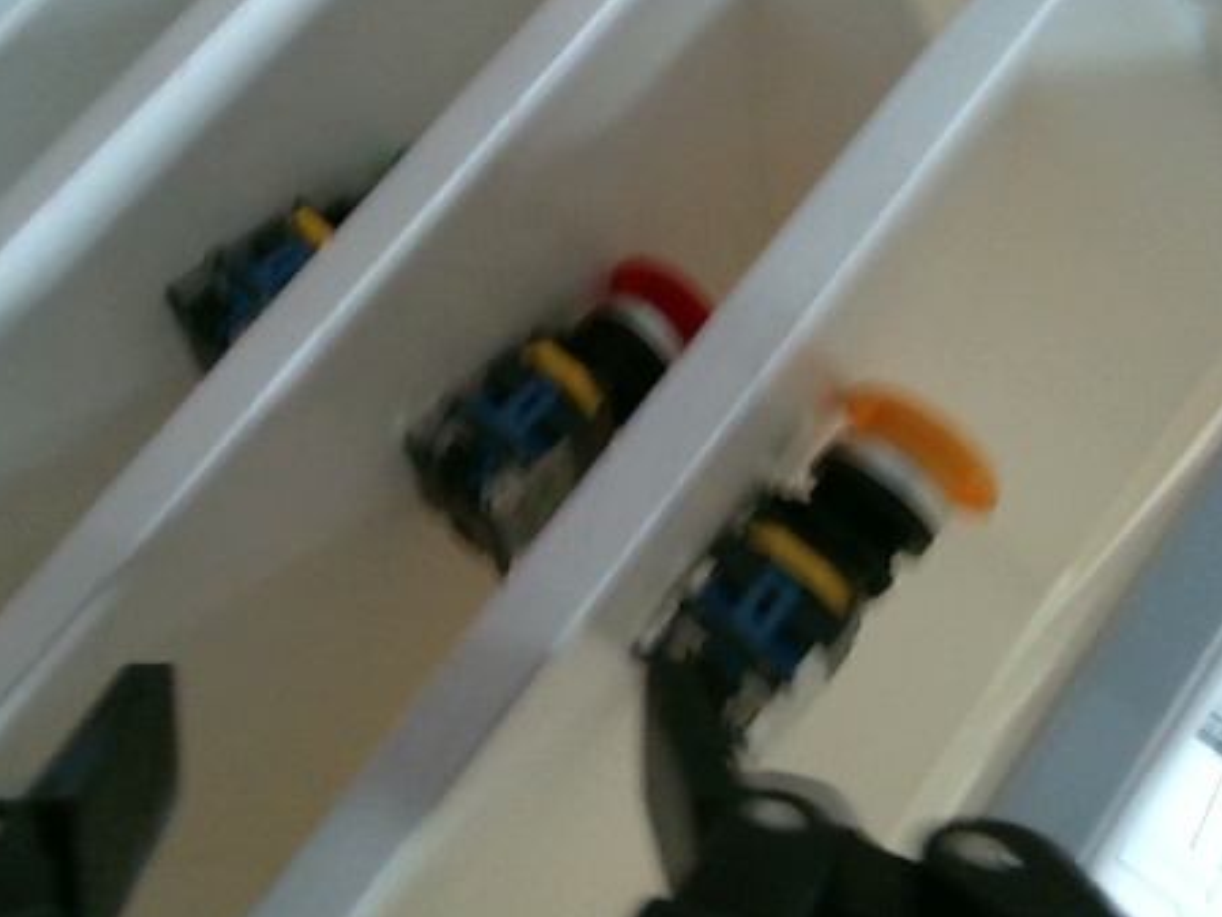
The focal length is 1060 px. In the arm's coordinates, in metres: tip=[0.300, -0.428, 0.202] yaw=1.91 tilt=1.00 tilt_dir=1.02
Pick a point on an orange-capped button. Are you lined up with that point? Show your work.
Orange-capped button: at (910, 442)
Where the gripper would land if lowered straight down: (219, 512)
Offset right in the picture ≈ 0.113 m
Offset up in the picture ≈ -0.014 m (as if seen from straight overhead; perspective puts the point's pixel above the landing spot)
Picture right, in the arm's axes = (cos(yaw), sin(yaw)) = (cos(1.91), sin(1.91)) = (-0.333, 0.943)
Picture up, in the arm's axes = (-sin(yaw), cos(yaw)) = (-0.943, -0.333)
Move = offset right · picture right + offset up · picture up = 0.113 · (-0.333, 0.943) + (-0.014) · (-0.943, -0.333) = (-0.024, 0.111) m
Target = tip + move = (0.300, -0.428) + (-0.024, 0.111) = (0.276, -0.317) m
Length of the move = √((-0.024)² + 0.111²) = 0.114 m
Lined up (within 0.02 m)? 0.114 ≥ 0.02, so no
